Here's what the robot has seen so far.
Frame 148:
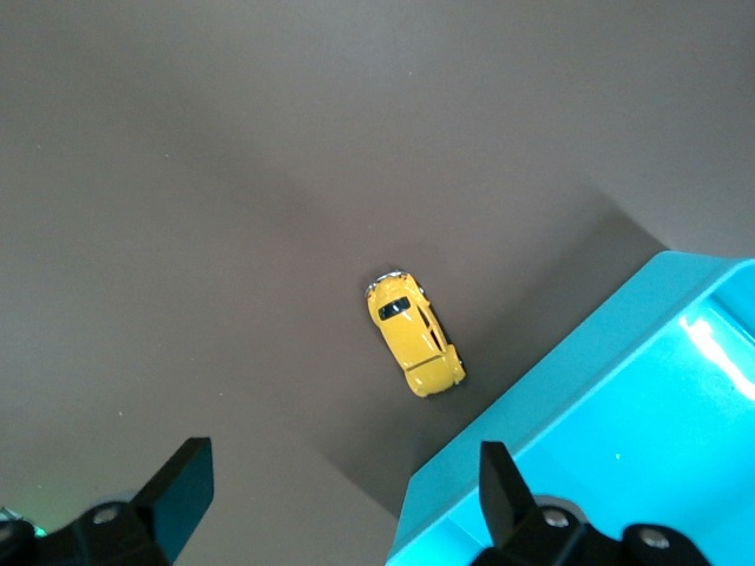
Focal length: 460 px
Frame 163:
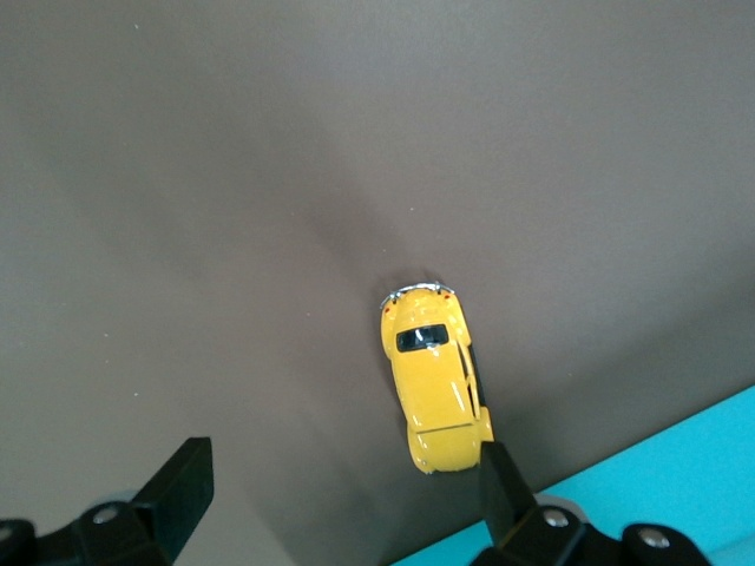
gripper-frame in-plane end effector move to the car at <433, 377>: Right 0.038 meters and up 0.005 meters.
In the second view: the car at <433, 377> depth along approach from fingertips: 0.068 meters.
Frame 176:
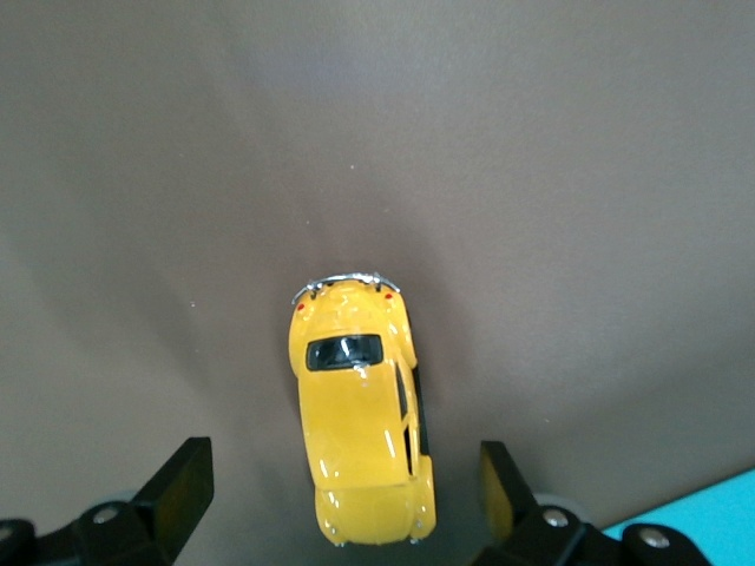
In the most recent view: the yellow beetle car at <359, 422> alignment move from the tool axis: Right 0.003 meters and up 0.013 meters.
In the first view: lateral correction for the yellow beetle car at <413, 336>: Right.
